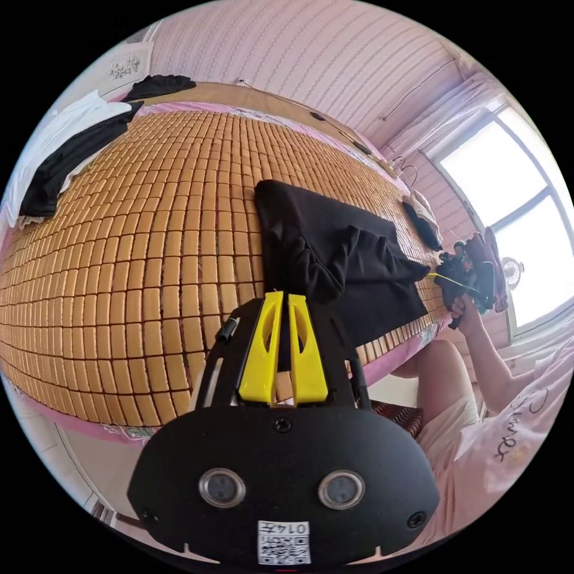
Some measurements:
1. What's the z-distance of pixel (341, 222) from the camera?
34.7 centimeters
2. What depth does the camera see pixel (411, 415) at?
36.9 centimeters
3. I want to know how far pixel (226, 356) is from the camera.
7.4 centimeters
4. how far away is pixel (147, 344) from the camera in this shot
15.7 centimeters
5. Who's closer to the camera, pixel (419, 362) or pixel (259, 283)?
pixel (259, 283)
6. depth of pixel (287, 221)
27.4 centimeters
